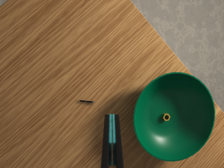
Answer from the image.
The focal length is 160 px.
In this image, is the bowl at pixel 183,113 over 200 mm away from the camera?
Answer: yes
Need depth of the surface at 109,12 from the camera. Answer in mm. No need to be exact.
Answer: 349
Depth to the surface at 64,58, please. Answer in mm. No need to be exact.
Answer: 334
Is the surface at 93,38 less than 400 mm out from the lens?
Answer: yes
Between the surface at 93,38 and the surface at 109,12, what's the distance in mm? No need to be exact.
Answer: 67
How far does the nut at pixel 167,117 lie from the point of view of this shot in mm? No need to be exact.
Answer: 376
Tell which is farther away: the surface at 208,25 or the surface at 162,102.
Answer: surface at 208,25
